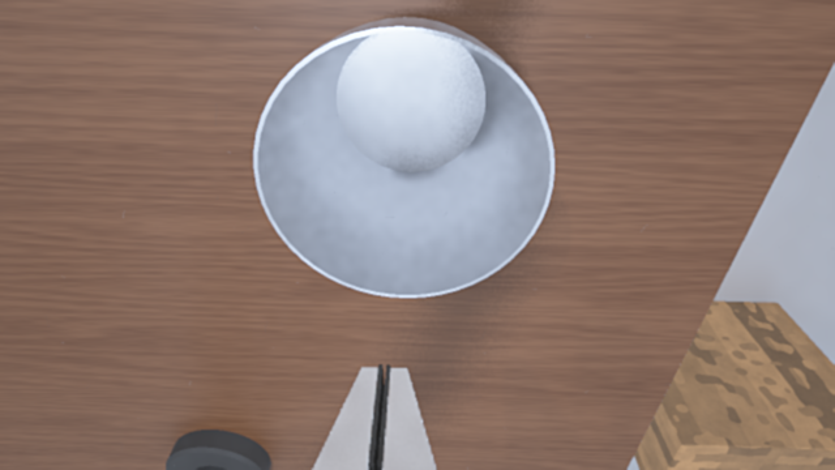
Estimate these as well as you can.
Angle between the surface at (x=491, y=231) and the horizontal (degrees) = 84
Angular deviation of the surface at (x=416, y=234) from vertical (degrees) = 9
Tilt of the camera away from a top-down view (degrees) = 34
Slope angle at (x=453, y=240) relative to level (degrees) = 83
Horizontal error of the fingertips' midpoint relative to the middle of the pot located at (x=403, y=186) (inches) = 0.7
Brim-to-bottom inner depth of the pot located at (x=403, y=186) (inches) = 3.5
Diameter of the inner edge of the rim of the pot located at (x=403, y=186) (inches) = 4.1
